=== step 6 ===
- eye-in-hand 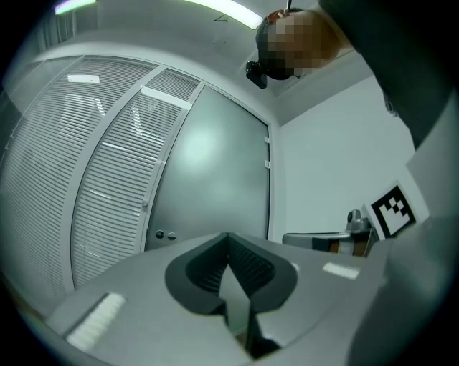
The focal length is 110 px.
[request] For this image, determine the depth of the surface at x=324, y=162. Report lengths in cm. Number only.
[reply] 71.6
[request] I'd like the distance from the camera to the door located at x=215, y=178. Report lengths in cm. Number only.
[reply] 67.5
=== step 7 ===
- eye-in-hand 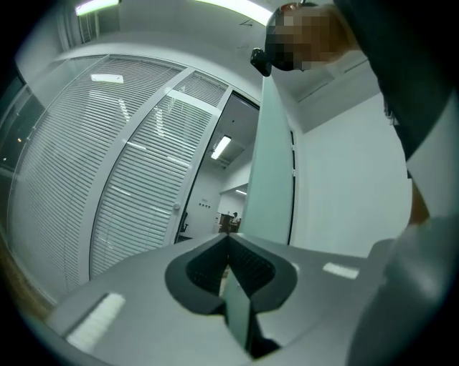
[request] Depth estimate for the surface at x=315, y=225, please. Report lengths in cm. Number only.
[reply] 72.4
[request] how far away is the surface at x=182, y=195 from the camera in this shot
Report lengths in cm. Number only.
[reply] 50.2
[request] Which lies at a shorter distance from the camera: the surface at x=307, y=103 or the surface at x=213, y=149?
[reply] surface at x=307, y=103
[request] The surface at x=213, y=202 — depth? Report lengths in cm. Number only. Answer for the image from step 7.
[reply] 369.5
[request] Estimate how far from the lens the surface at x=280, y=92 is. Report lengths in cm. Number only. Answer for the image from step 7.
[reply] 121.7
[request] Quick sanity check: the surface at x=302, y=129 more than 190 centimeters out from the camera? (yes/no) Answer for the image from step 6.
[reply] No.
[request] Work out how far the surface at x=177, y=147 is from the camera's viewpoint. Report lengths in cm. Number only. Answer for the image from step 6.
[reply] 58.5
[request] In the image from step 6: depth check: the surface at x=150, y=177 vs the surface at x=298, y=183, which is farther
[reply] surface at x=298, y=183
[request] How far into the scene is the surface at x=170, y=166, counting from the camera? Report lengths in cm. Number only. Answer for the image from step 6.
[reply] 54.5
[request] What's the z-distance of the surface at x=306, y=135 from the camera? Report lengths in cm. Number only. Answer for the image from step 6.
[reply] 89.9
